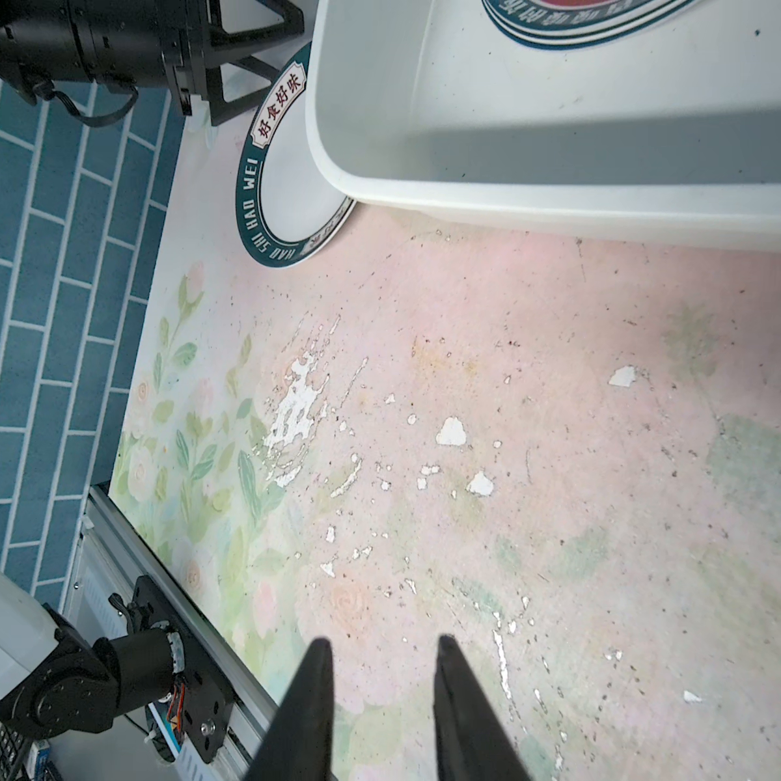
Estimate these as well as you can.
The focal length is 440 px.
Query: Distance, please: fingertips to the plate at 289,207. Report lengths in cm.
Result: 38.2 cm in a straight line.
